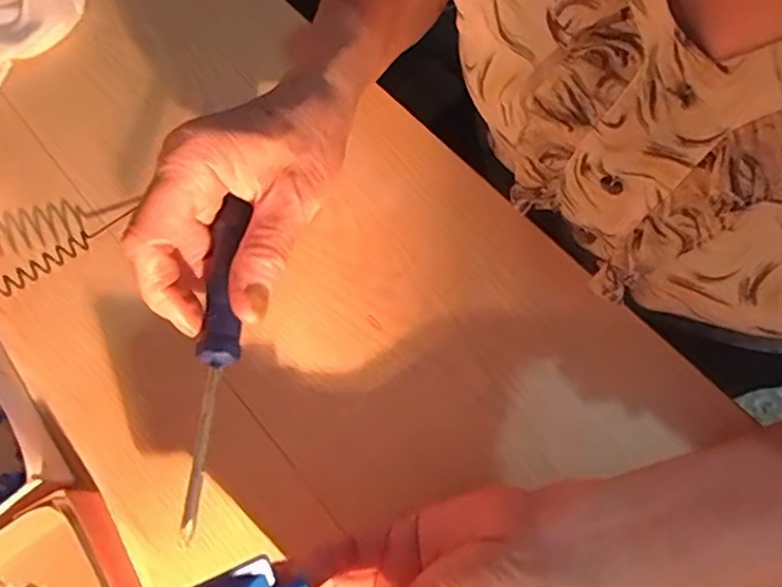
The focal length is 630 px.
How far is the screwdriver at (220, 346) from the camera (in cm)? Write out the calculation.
Edges: (225, 197), (195, 527)
True size parallel to the image plane ≈ 14.2 cm
Apparent size = √((225 − 195)² + (527 − 197)²) = 331 px
Distance = focal length × true size / apparent size = 630 × 14.2 / 331 = 27.0 cm
